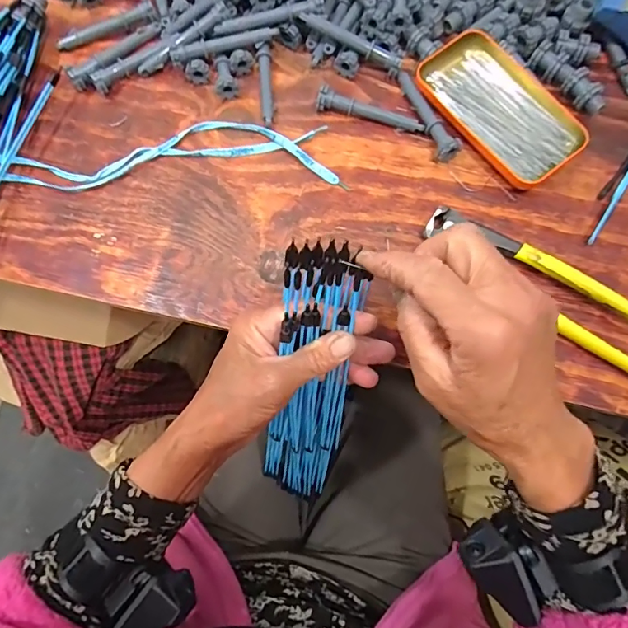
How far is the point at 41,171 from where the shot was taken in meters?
0.410

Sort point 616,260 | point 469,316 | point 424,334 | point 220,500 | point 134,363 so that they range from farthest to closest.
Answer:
point 134,363 > point 220,500 > point 616,260 > point 424,334 > point 469,316

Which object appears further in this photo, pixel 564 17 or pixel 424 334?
pixel 564 17

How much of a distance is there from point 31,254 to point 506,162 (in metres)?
0.409

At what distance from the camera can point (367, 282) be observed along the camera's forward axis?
31.4 centimetres

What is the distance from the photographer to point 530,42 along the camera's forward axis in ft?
1.369

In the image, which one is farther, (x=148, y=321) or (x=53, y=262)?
(x=148, y=321)

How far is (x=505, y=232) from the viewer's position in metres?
0.393

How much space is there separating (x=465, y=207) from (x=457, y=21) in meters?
0.178

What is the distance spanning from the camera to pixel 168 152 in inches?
16.21

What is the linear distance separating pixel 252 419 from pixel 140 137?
28.2 centimetres

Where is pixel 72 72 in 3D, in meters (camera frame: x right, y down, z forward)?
(-0.212, -0.212, 0.413)

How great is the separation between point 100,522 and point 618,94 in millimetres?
552

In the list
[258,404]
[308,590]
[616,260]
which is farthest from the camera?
[308,590]

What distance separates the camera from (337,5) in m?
0.435

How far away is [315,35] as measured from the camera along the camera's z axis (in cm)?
42.7

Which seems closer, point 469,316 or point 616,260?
point 469,316

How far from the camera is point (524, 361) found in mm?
236

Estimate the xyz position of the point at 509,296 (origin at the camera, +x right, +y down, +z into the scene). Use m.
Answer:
(0.100, -0.009, 0.240)

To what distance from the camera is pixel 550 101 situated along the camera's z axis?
41.1cm

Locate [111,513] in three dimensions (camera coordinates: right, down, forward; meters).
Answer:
(-0.135, 0.133, 0.313)

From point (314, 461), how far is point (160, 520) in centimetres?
22.2

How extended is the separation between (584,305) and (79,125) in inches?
18.29
